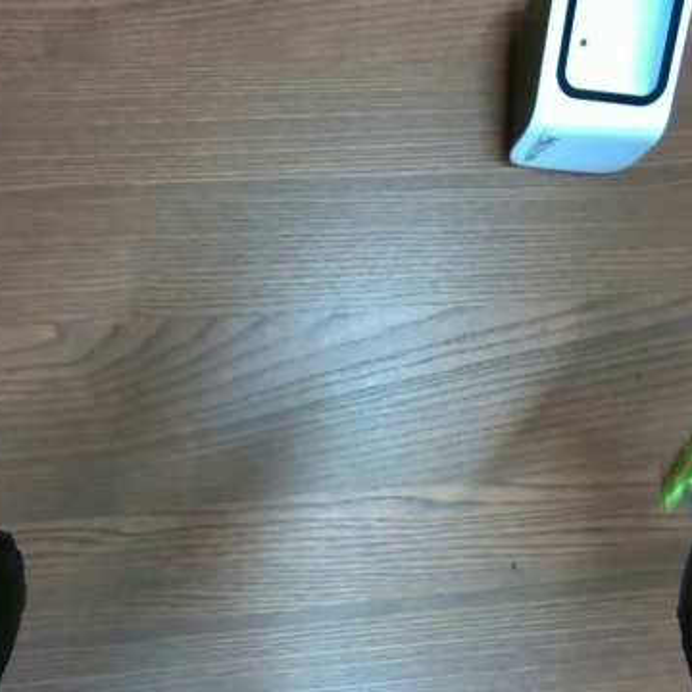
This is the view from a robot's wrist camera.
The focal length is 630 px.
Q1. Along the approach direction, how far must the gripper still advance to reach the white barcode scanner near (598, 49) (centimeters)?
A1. 34.7 cm.

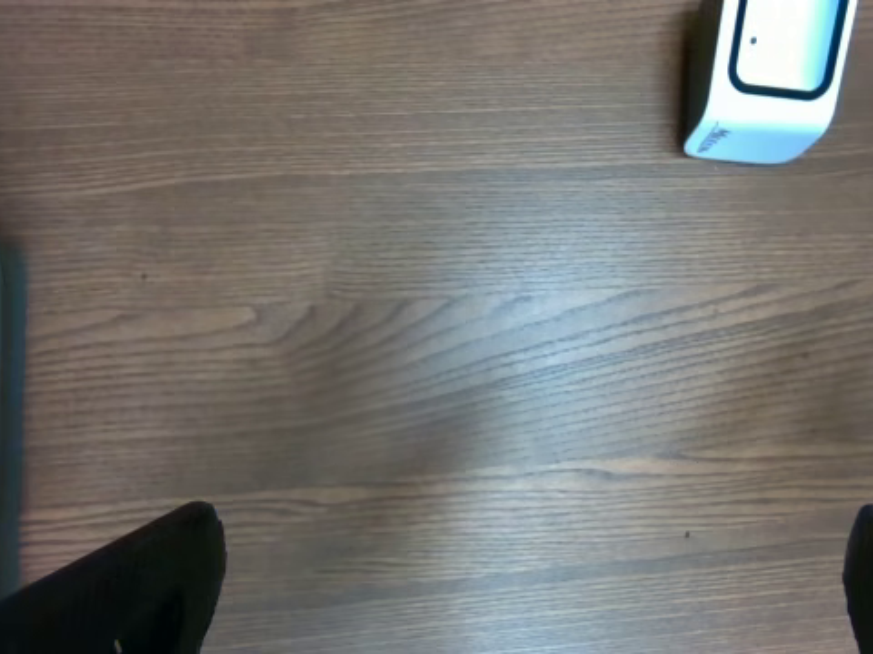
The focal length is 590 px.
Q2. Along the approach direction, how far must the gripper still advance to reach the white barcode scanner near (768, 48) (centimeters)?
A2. 34.7 cm.

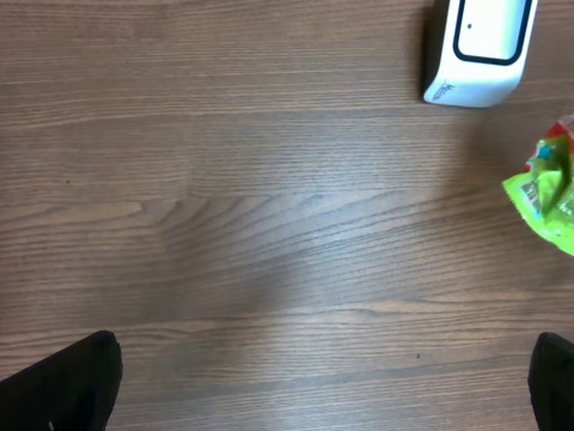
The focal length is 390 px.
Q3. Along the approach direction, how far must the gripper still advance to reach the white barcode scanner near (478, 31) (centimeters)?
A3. 34.6 cm.

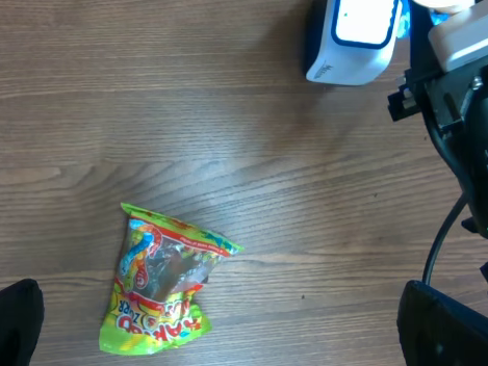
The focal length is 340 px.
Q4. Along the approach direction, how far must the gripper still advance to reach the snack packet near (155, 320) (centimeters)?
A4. 19.3 cm.

